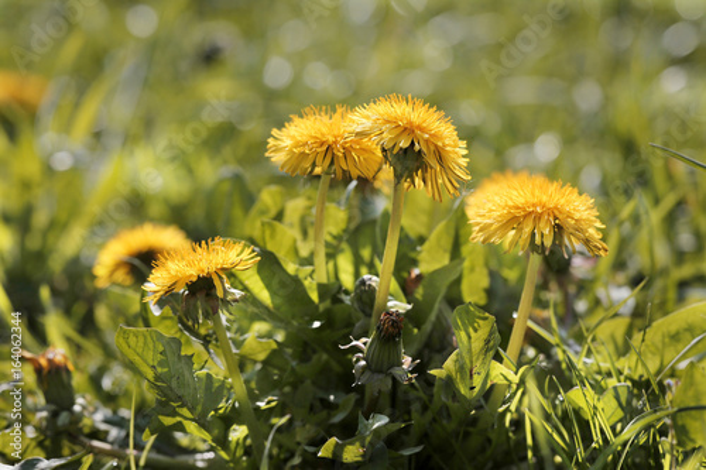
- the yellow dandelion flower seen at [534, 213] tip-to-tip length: 4 centimetres
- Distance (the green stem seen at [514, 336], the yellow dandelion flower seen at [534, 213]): 4 centimetres
